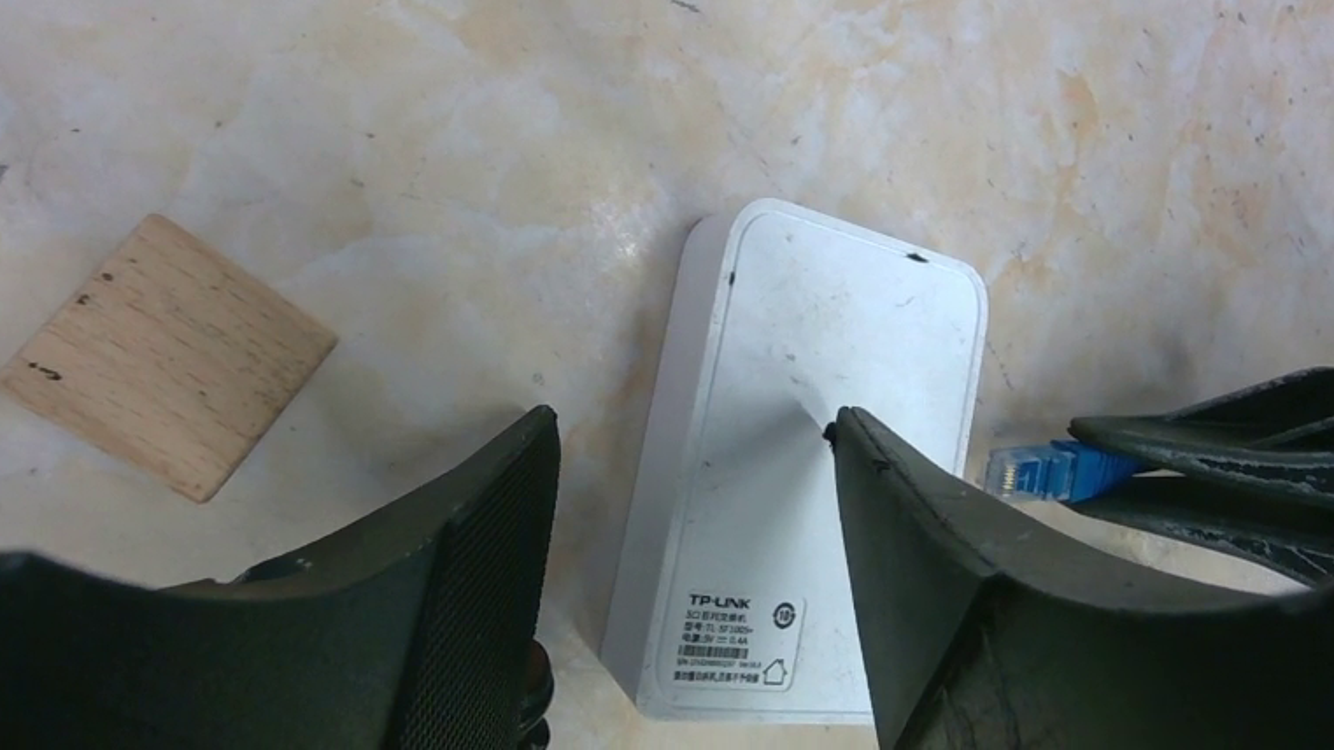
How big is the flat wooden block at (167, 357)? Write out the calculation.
Physical size ≈ 2.9 cm
Opposite edges: (100, 447), (236, 266)
Size in the image = √((236 − 100)² + (447 − 266)²) = 226 px
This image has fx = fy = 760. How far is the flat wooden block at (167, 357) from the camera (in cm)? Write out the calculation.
Distance = focal length × physical size / size in the image = 760 × 2.9 / 226 = 9.8 cm
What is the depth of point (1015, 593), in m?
0.06
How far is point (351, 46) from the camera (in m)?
0.14
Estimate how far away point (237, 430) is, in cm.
10.6
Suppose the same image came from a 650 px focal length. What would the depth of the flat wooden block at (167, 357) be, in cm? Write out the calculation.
Distance = focal length × physical size / size in the image = 650 × 2.9 / 226 = 8.3 cm
